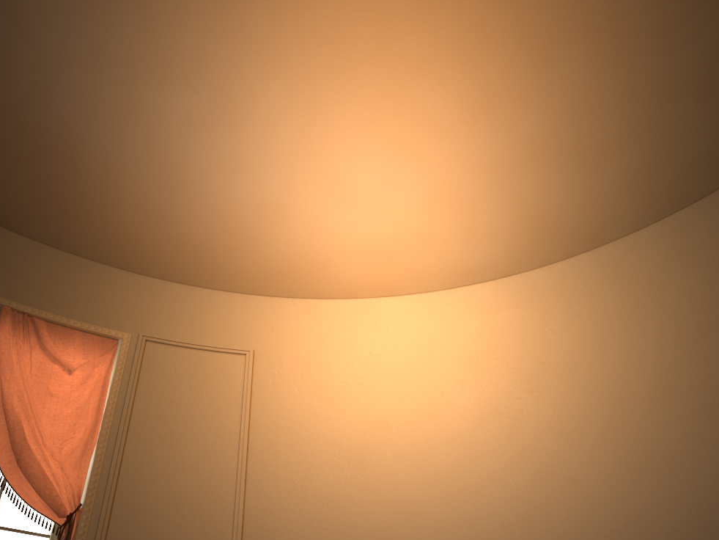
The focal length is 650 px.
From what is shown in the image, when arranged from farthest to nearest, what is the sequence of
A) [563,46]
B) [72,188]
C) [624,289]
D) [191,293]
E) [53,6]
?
[191,293] → [624,289] → [72,188] → [563,46] → [53,6]

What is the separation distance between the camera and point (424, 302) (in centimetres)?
457

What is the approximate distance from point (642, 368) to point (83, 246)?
3475 millimetres

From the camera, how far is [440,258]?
4.39 m

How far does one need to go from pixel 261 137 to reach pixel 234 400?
1553 millimetres

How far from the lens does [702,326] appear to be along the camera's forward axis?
144 inches

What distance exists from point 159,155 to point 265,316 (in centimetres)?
129

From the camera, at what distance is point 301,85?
3.42 m

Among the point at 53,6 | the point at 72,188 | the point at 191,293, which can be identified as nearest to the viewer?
the point at 53,6

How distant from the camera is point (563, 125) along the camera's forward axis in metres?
3.68

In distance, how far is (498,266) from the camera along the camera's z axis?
4.48m

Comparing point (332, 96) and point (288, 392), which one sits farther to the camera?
point (288, 392)

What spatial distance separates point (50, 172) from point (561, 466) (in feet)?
10.8

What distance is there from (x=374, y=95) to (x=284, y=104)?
48 cm

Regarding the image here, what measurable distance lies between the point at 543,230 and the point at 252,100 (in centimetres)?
203

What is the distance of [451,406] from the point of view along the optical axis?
396cm

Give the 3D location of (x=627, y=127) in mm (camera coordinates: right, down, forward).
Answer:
(1539, -818, 3704)

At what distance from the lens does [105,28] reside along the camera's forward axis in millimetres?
3162

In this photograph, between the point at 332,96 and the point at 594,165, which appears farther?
the point at 594,165

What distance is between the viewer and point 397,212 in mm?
4071

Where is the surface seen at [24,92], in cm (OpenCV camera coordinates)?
(-168, -89, 337)

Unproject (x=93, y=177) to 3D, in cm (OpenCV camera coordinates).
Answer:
(-150, -52, 377)

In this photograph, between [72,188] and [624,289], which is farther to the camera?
[624,289]
